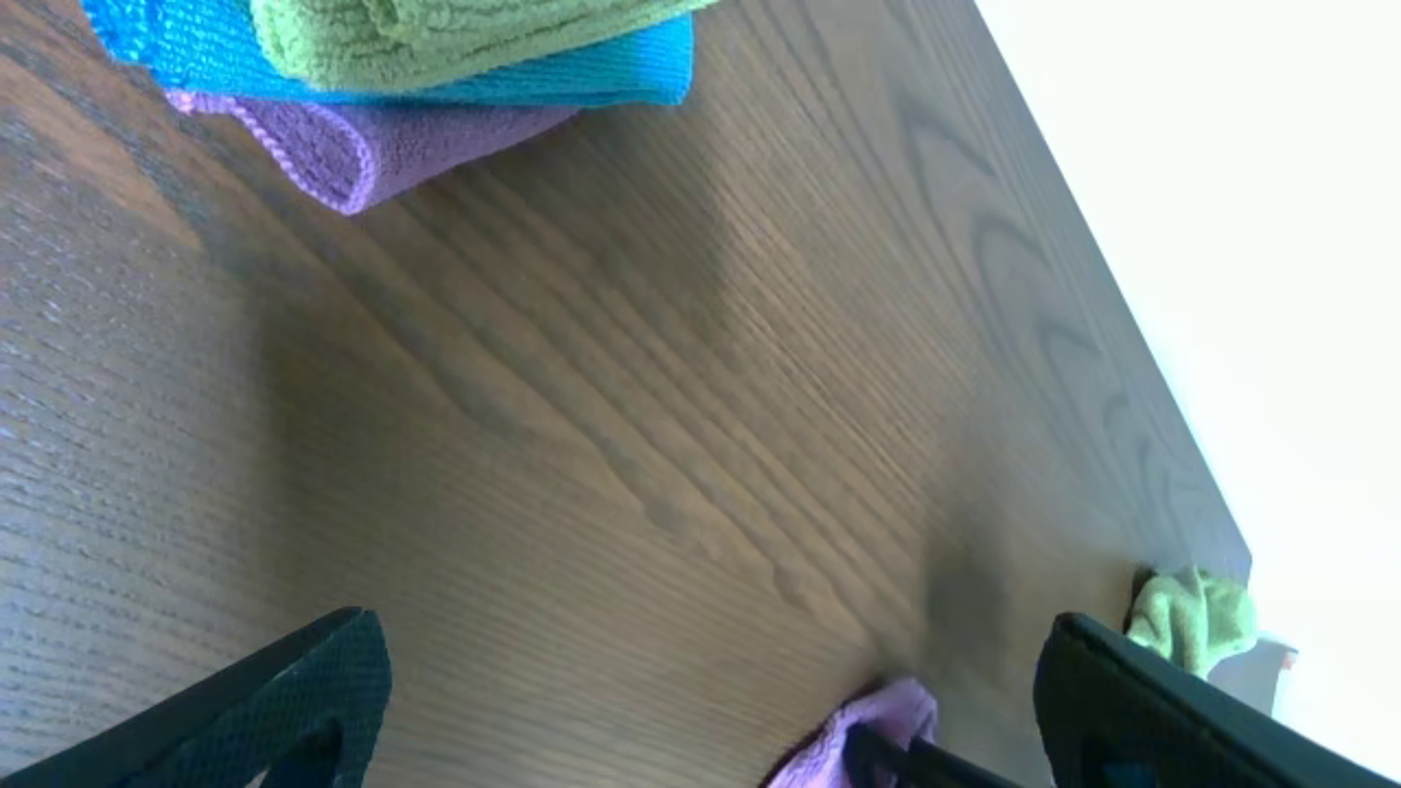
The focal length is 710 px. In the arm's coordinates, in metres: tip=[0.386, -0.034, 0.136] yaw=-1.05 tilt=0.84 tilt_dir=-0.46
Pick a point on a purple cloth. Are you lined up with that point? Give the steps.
Purple cloth: at (357, 152)
Spot straight below the gripper: (356, 498)
Error right in the image ≈ -0.010 m
Error up in the image ≈ 0.087 m
Image right, in the arm's axes = (cos(yaw), sin(yaw)) = (cos(-1.05), sin(-1.05)) = (0.498, -0.867)
Image up, in the arm's axes = (-sin(yaw), cos(yaw)) = (0.867, 0.498)
Move = error right × image right + error up × image up = -0.010 × (0.498, -0.867) + 0.087 × (0.867, 0.498) = (0.070, 0.052) m
New position = tip + move = (0.386, -0.034) + (0.070, 0.052) = (0.456, 0.018) m
Length of the move = √(0.070² + 0.052²) = 0.087 m
Lined up (within 0.02 m)? 0.087 ≥ 0.02, so no
